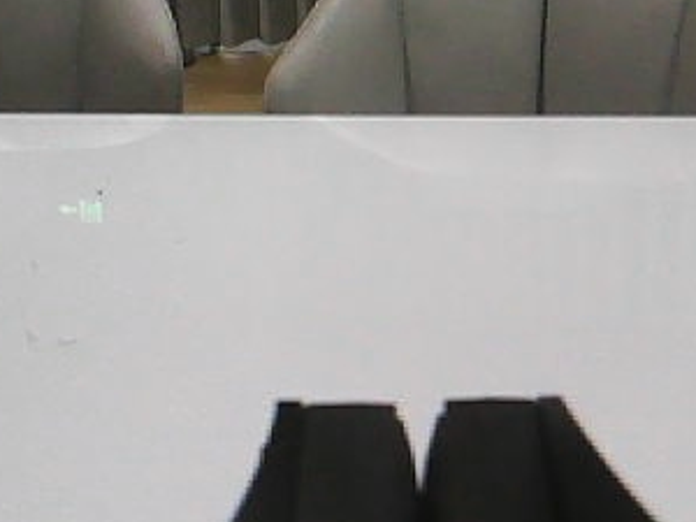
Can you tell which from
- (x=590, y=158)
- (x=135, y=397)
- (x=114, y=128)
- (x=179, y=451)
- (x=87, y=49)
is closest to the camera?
(x=179, y=451)

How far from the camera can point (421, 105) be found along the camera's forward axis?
1.06 meters

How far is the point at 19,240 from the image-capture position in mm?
714

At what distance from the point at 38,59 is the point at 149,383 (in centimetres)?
77.4

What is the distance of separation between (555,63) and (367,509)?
0.99 metres

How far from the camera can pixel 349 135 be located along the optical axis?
0.88 meters

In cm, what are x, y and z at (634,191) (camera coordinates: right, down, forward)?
(18.9, -4.6, 74.5)

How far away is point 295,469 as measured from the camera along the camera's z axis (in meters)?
0.10

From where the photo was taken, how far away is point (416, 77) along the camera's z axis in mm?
1056

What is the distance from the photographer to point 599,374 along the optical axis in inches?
20.97

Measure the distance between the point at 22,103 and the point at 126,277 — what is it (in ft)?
2.17

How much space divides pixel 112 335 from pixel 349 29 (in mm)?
515

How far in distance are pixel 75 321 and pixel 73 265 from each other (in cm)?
7.4

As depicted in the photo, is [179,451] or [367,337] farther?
[367,337]

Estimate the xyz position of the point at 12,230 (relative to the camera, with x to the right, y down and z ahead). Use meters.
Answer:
(-0.209, -0.020, 0.727)

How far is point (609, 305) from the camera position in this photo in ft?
1.96

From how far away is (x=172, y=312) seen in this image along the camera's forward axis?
0.61 meters

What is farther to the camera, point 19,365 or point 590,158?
point 590,158

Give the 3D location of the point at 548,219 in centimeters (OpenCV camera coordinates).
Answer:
(12.6, -2.6, 71.0)

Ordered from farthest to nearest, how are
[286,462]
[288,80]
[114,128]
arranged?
[288,80] → [114,128] → [286,462]

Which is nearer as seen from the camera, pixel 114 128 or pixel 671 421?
pixel 671 421

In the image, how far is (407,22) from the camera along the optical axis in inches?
41.29

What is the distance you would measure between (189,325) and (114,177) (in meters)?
0.25
